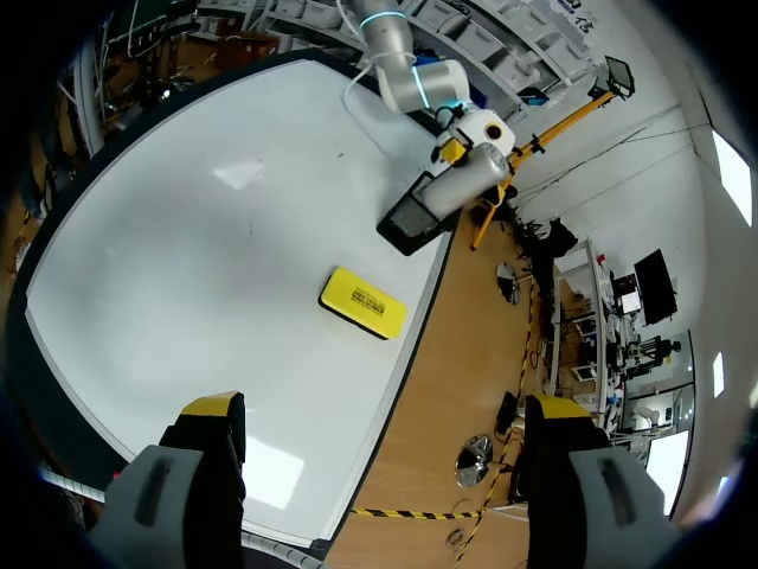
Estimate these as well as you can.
| length of the yellow eraser located at x=348, y=296 (cm) | 11.0 |
| the yellow eraser located at x=348, y=296 - width (cm) | 5.0 |
| depth reading for the whiteboard located at x=178, y=283 (cm) | 21.6 |
